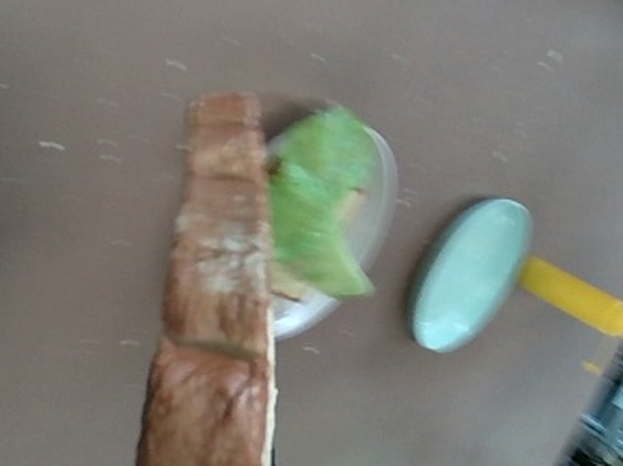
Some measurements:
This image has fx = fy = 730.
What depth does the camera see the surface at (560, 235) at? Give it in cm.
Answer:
106.8 centimeters
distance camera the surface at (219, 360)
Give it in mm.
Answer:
106 millimeters
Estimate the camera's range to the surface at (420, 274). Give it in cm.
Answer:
79.7 centimeters
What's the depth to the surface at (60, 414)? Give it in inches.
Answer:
20.5 inches
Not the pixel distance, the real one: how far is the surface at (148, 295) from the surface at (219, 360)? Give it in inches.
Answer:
17.1 inches
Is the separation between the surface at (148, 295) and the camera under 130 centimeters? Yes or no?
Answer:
yes
